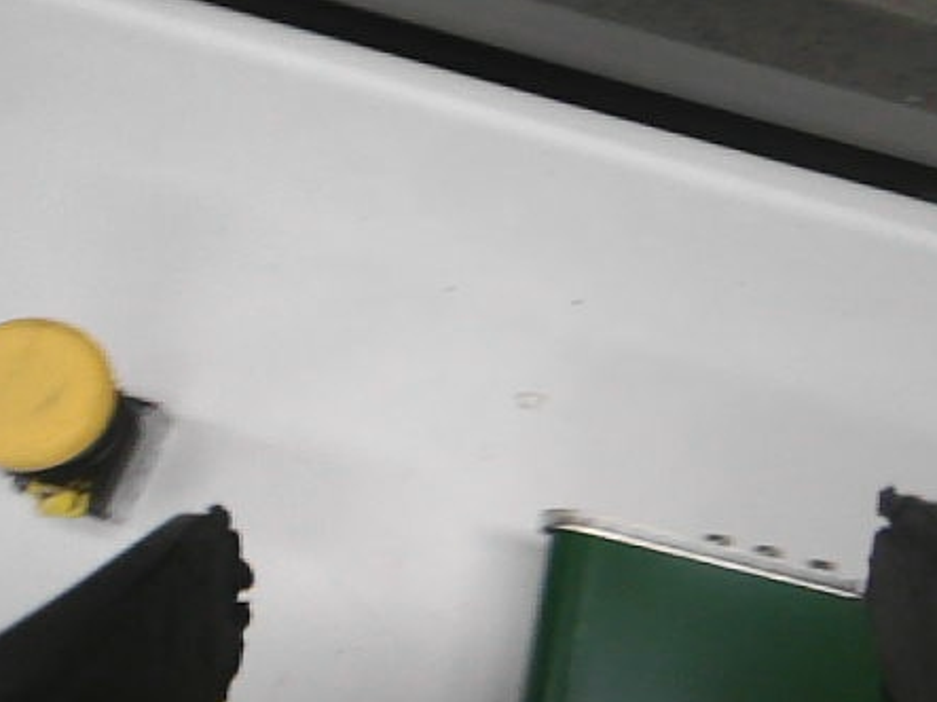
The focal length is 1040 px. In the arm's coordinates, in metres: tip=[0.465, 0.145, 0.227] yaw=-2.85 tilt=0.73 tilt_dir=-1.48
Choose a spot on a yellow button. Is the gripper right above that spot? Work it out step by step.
Yellow button: pixel (30, 392)
Going straight down, the gripper lands at: (403, 691)
Offset right in the picture ≈ -0.097 m
Offset up in the picture ≈ 0.063 m
Picture right, in the arm's axes = (cos(yaw), sin(yaw)) = (cos(-2.85), sin(-2.85)) = (-0.958, -0.287)
Picture up, in the arm's axes = (-sin(yaw), cos(yaw)) = (0.287, -0.958)
Move = offset right · picture right + offset up · picture up = -0.097 · (-0.958, -0.287) + 0.063 · (0.287, -0.958) = (0.111, -0.033) m
Goal = tip + move = (0.465, 0.145) + (0.111, -0.033) = (0.576, 0.112) m
Distance to move = √(0.111² + (-0.033)²) = 0.116 m
Lined up (within 0.02 m)? 0.116 ≥ 0.02, so no
